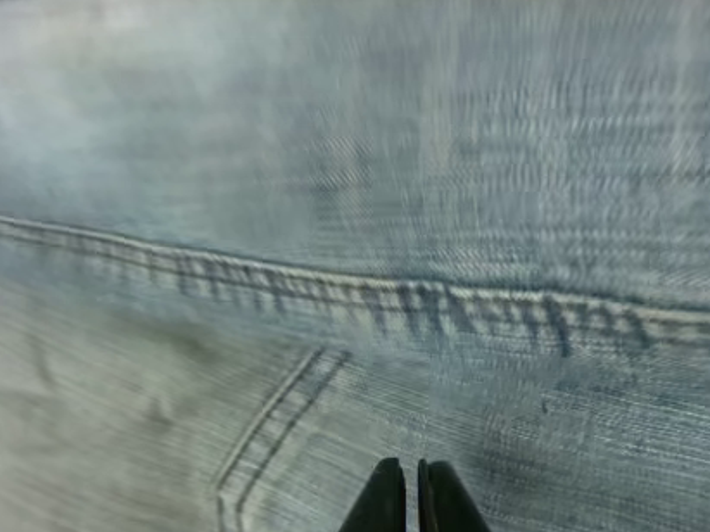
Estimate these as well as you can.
Compute the depth of the point at x=54, y=61 in camera coordinates. Use a full sentence.
=> Relative to the camera, the point at x=54, y=61 sits at a depth of 21.4 cm.
Quick one: the point at x=151, y=263 or the point at x=432, y=82, which is farther out from the camera? Use a full sentence.
=> In this photo, of the point at x=432, y=82 and the point at x=151, y=263, the more distant one is the point at x=151, y=263.
What's the distance to the jeans located at x=567, y=178 from the camera position? Use a full sentence.
=> In this image, the depth of the jeans located at x=567, y=178 is roughly 14.8 cm.
Of the point at x=16, y=23 and the point at x=386, y=256, which has the smaller depth? Use a full sentence.
=> Looking at the point at x=16, y=23 and the point at x=386, y=256, what sits nearer the lens is the point at x=386, y=256.
